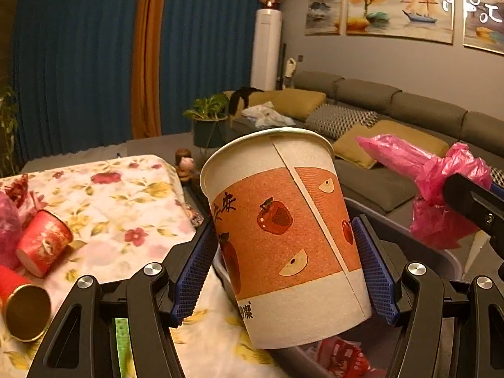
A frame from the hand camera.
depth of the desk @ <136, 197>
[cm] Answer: The depth is 40.2cm.
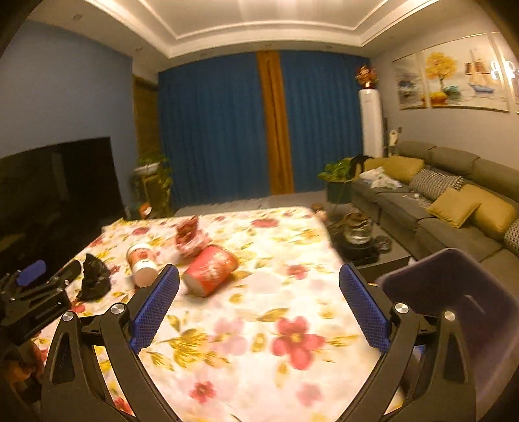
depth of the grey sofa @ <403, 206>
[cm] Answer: The depth is 139.8cm.
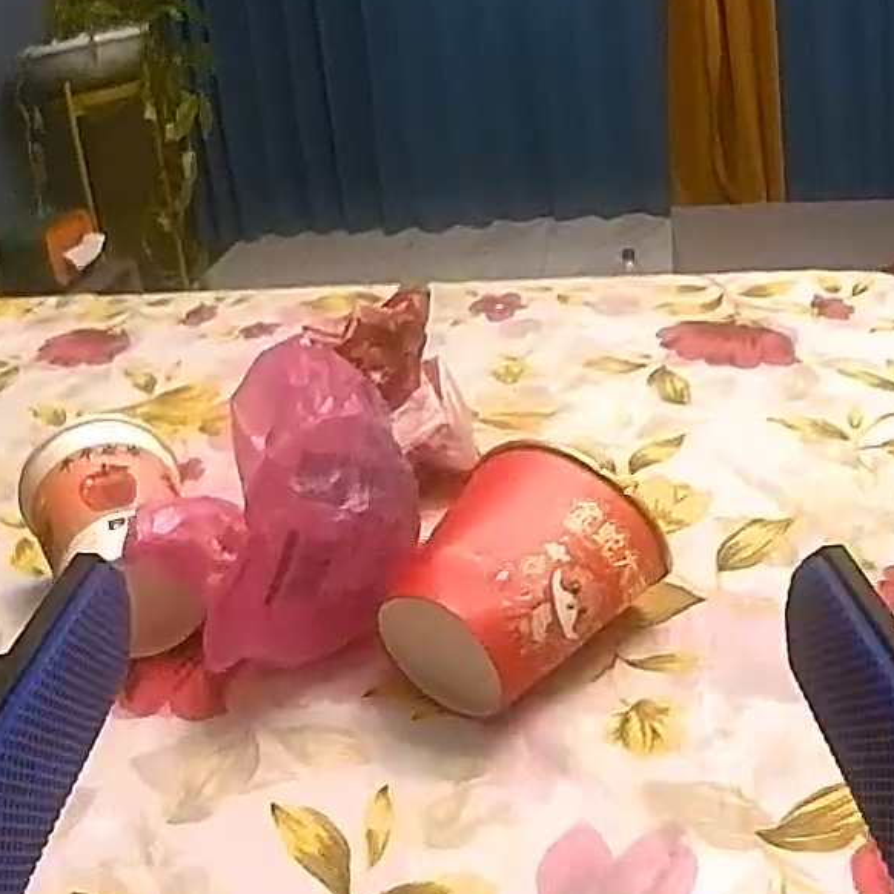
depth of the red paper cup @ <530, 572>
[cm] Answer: The depth is 28.9cm.
